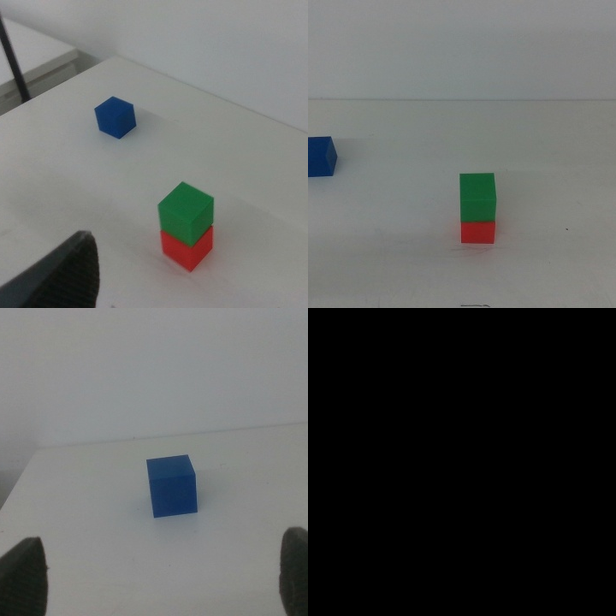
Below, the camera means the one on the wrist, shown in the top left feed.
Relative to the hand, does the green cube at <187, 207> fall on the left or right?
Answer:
Pretty sure it's left.
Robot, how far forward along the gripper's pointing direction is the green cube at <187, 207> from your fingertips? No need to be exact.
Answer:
12 in along the approach axis.
